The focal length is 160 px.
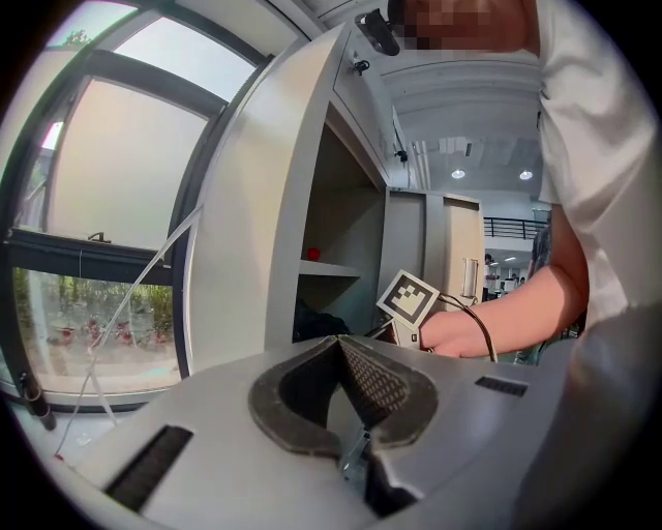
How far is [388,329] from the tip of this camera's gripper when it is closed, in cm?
12.1

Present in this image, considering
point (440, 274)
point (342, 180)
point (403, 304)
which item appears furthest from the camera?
point (342, 180)

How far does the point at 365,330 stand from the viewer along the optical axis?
378 mm

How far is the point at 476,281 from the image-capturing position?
0.304m

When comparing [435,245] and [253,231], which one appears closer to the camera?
[253,231]

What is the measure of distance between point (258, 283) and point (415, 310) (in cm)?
18.2

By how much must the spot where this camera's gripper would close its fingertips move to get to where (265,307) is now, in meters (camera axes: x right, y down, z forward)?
(-0.063, -0.017, 0.008)

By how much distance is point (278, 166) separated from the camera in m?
0.131

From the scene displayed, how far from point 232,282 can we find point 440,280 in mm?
390

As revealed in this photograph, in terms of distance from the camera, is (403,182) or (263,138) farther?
(403,182)

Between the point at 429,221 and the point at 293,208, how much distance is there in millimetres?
339

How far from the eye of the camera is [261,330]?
0.118 metres

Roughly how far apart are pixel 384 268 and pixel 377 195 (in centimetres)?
19.4

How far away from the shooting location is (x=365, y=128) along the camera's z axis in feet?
0.803

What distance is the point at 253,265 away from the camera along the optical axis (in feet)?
0.423

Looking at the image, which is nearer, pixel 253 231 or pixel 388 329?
pixel 253 231

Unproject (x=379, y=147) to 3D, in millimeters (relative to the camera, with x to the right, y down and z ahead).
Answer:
(106, -269, 306)

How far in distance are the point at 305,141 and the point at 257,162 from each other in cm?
6.2

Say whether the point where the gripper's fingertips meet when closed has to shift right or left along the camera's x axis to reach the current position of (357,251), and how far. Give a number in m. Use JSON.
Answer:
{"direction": "right", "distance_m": 0.056}

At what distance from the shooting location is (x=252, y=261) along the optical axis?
13.0 cm

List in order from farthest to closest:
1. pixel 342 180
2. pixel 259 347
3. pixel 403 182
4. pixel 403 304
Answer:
pixel 403 182 → pixel 342 180 → pixel 403 304 → pixel 259 347

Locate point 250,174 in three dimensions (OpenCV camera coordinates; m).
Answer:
(-0.094, -0.102, 0.153)

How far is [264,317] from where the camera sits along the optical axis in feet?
0.386

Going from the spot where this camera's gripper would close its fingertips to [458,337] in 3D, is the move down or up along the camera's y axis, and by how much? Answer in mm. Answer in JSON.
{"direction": "down", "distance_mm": 41}

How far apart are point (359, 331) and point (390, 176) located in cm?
42.8

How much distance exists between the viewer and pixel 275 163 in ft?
0.438

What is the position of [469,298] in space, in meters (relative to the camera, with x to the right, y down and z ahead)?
(0.334, 0.087, 0.308)
